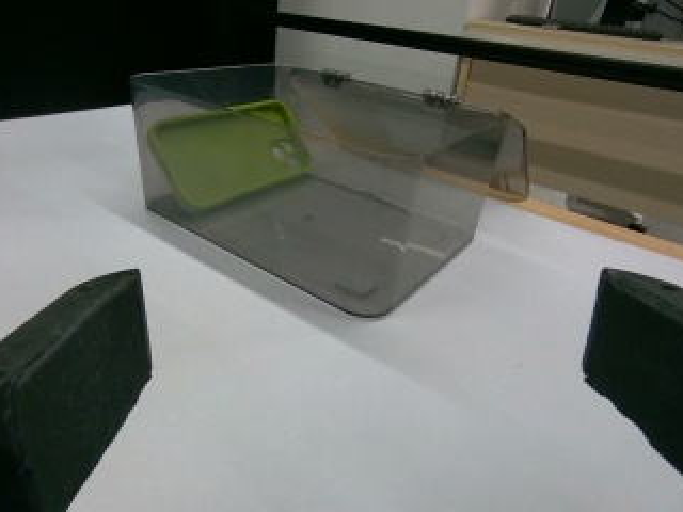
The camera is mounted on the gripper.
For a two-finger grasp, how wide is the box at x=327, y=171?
25.0 centimetres.
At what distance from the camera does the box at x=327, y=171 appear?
24.2 centimetres.
